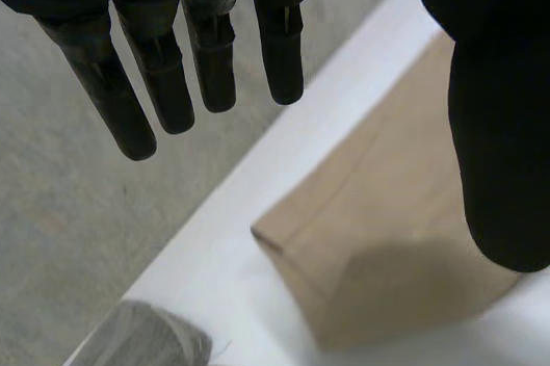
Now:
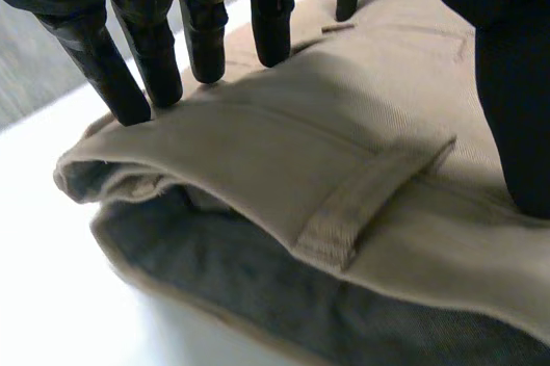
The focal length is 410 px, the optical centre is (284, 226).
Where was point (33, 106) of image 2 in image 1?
[268, 121]
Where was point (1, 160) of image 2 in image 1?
[281, 167]
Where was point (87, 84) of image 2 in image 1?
[305, 90]
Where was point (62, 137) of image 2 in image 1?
[331, 134]
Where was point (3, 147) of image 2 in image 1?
[269, 158]
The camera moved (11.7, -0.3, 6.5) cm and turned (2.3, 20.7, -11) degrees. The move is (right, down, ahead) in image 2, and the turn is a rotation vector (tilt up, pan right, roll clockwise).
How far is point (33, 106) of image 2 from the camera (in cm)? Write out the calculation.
In image 1: (268, 121)
Lens distortion: small
With the camera's turn undone = (268, 121) rotated by (-2.3, -20.7, 11) degrees = (134, 115)
Disparity in x = 134 - 33 = 101 px
Pixels from centre = 134 - 284 = -150 px
Depth = (focal length * move right - pixels from centre * move ahead) / disparity = (410 * 11.7 - (-150) * 6.5) / 101 = (4797 - (-975)) / 101 = 5772 / 101 = 57.1 cm
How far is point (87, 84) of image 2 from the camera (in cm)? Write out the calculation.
In image 1: (305, 90)
Lens distortion: small
With the camera's turn undone = (305, 90) rotated by (-2.3, -20.7, 11) degrees = (180, 96)
Disparity in x = 180 - 87 = 93 px
Pixels from centre = 180 - 284 = -104 px
Depth = (focal length * move right - pixels from centre * move ahead) / disparity = (410 * 11.7 - (-104) * 6.5) / 93 = (4797 - (-676)) / 93 = 5473 / 93 = 58.8 cm
